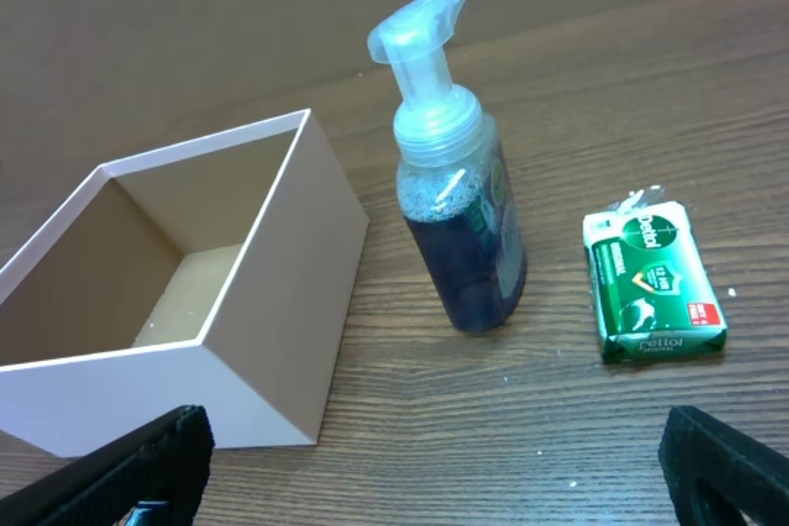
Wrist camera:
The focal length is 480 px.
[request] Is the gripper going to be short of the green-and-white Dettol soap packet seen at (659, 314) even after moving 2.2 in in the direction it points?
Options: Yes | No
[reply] Yes
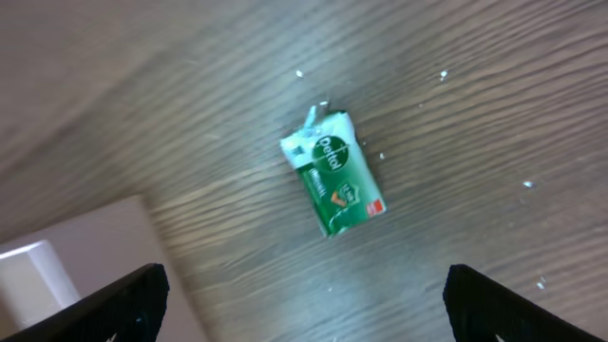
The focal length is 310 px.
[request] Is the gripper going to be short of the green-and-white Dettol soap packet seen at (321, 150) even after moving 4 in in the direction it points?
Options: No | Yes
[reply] Yes
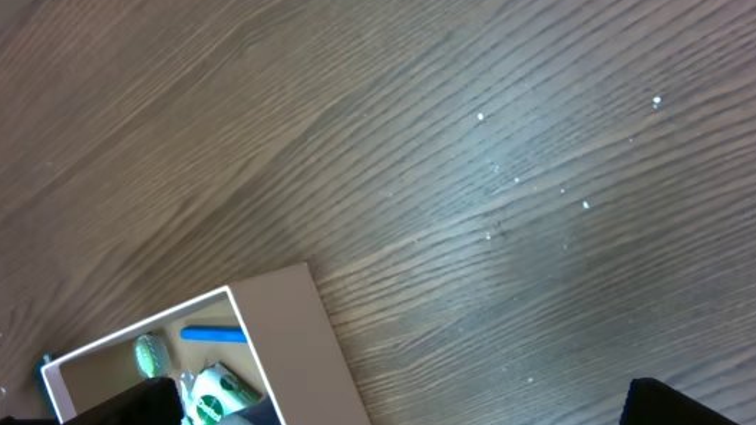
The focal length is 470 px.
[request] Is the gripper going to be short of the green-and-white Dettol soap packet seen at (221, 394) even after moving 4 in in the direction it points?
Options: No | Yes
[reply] Yes
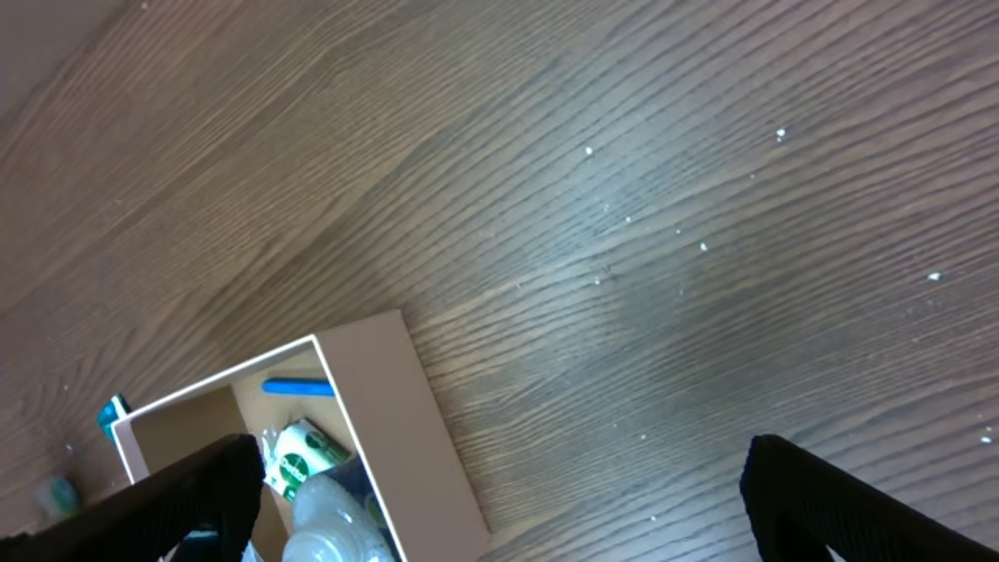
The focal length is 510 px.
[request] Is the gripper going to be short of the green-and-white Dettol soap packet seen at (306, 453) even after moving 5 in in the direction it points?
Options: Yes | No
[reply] Yes
